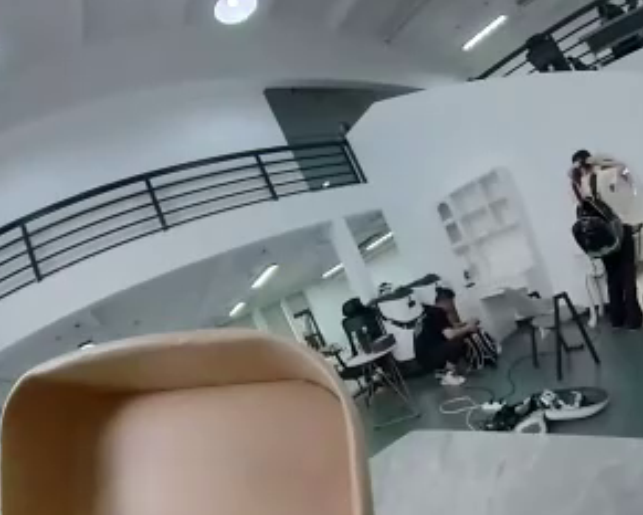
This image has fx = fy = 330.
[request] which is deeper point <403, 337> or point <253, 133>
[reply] point <253, 133>
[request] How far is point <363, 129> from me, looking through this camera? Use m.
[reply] 5.27
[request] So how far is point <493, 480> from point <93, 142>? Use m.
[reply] 5.04
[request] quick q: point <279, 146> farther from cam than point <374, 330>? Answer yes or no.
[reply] Yes
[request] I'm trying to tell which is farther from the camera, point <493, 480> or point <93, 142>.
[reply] point <93, 142>
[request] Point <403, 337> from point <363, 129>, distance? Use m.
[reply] 3.27
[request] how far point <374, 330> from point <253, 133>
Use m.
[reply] 3.52
